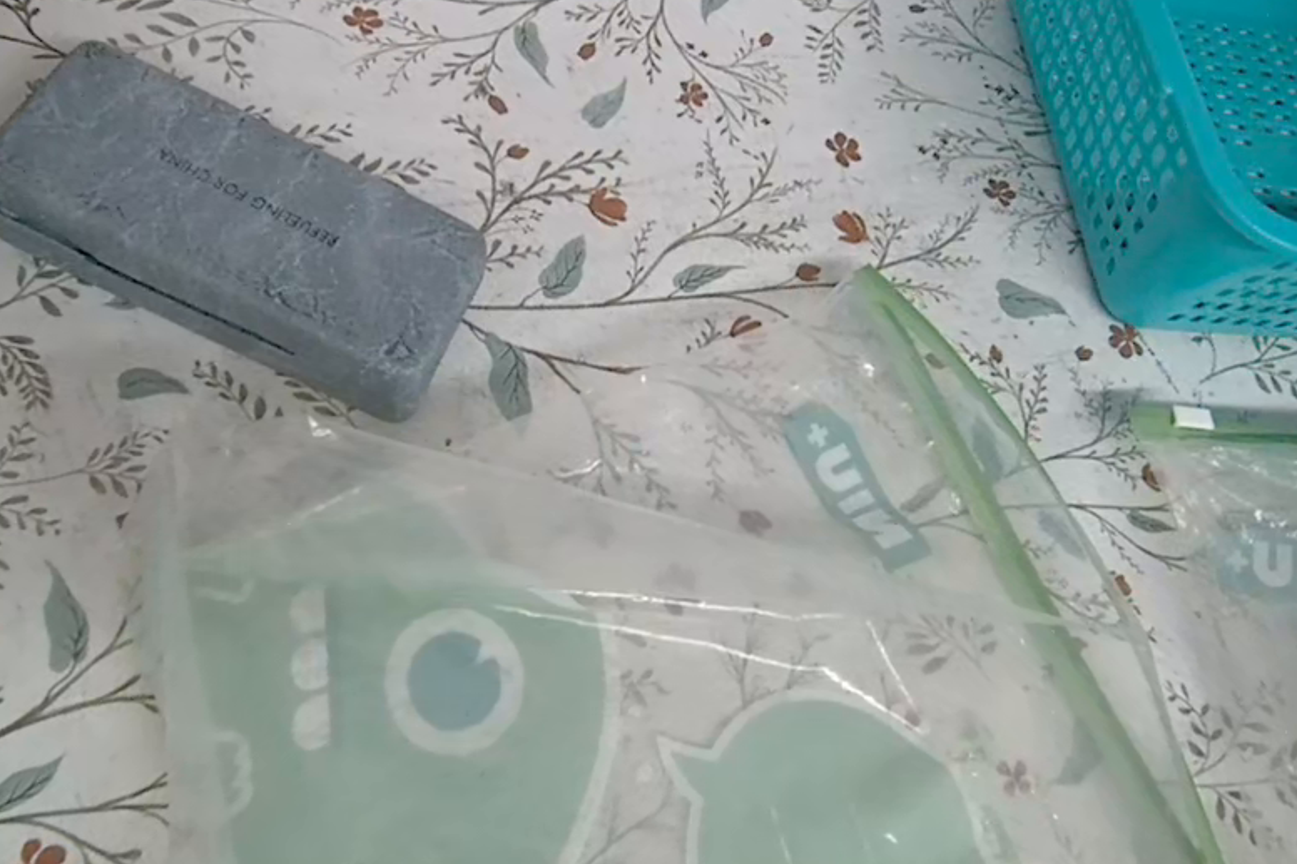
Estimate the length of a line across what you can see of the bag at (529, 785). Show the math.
Actual size ≈ 32.9 cm
Opposite edges: (179, 859), (1148, 657)
Size in pixels = sqrt((1148 - 179)^2 + (859 - 657)^2) = 990 px
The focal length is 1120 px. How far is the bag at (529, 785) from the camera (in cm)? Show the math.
Distance = focal length * actual size / size in pixels = 1120 * 32.9 / 990 = 37.2 cm
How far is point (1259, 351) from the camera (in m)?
0.477
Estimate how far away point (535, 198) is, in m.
0.442
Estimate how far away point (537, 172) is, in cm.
44.7
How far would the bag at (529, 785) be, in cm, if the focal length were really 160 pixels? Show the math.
Distance = focal length * actual size / size in pixels = 160 * 32.9 / 990 = 5.3 cm
